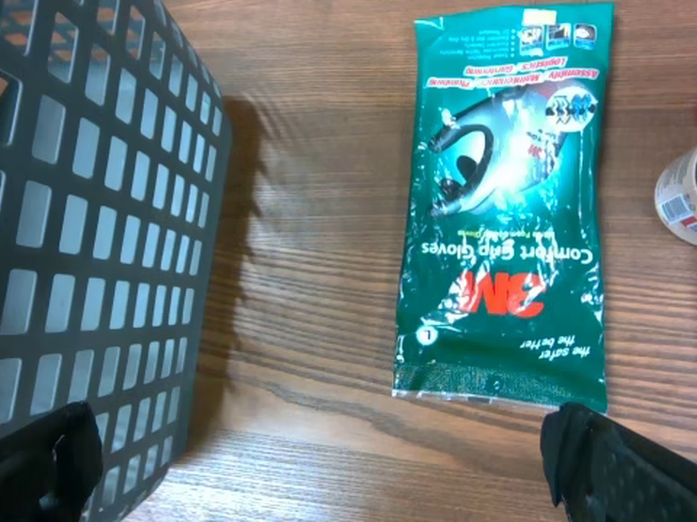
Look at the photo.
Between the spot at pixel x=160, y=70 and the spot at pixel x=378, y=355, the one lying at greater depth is the spot at pixel x=378, y=355.
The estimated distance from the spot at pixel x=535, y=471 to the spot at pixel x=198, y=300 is 28 cm.
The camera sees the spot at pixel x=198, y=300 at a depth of 36 cm.
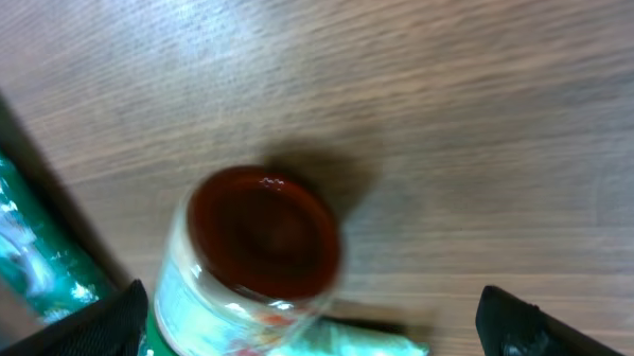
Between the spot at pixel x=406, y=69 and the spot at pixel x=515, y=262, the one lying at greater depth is the spot at pixel x=515, y=262.
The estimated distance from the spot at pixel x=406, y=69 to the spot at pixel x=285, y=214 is 7 cm.
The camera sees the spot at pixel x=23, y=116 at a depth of 19 cm.
